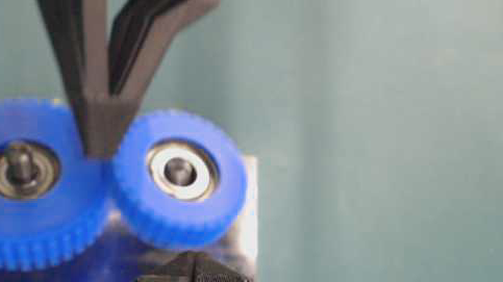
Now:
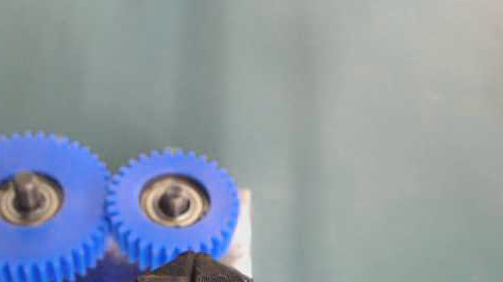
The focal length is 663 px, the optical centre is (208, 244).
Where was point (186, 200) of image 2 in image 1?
[192, 168]
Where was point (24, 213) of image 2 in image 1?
[18, 186]
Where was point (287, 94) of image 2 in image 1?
[296, 51]
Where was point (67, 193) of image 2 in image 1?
[64, 163]
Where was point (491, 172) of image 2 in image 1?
out of view
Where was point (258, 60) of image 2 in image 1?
[265, 15]
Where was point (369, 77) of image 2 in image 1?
[382, 33]
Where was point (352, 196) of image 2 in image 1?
[364, 162]
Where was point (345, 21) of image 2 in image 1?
out of view
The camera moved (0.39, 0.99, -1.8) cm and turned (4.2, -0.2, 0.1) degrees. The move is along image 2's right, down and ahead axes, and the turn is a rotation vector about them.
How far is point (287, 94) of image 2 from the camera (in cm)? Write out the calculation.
Match in image 1: (296, 51)
Lens distortion: small
Without the rotation = (296, 51) rotated by (-4.2, 0.2, -0.1) degrees = (296, 102)
Disparity in x = 296 - 287 = 9 px, too small to triangulate
Depth by eye ≈ 45.4 cm
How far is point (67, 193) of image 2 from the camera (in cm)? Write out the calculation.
Match in image 1: (64, 163)
Lens distortion: small
Without the rotation = (64, 163) rotated by (-4.2, 0.2, -0.1) degrees = (67, 212)
Disparity in y = 212 - 193 = 19 px
Pixels from centre = 212 - 244 = -32 px
Depth = (focal length * move down - pixels from centre * move ahead) / disparity = (663 * 0.99 - (-32) * (-1.8)) / 19 = (656.37 - 57.6) / 19 = 598.77 / 19 = 31.5 cm
